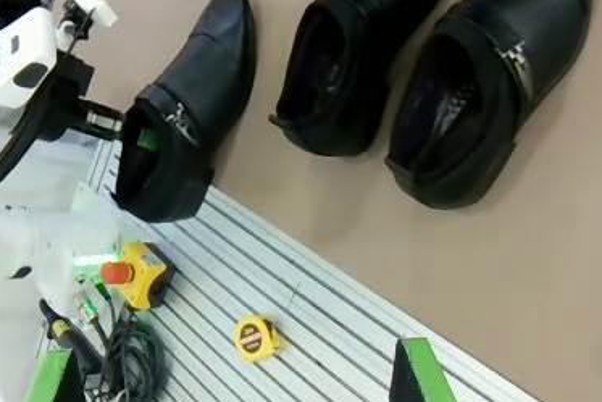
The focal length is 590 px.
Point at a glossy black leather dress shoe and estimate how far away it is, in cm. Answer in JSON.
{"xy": [183, 117], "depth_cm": 60.2}
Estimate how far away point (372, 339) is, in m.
0.657
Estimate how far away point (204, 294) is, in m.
0.856
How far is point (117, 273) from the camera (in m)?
0.863
